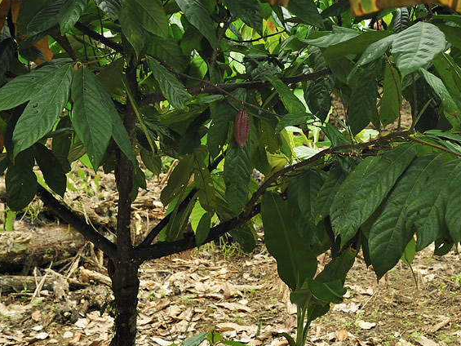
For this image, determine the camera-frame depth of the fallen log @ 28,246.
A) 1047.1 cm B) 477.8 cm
B)
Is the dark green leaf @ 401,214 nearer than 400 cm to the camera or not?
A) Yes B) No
A)
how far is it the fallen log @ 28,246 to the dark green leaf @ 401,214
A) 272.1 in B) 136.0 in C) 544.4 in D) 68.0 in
B)
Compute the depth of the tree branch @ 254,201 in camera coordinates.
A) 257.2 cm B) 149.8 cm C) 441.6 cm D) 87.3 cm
A)
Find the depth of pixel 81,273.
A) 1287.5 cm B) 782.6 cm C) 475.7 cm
C)
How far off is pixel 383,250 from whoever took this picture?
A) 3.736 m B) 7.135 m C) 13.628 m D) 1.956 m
D)
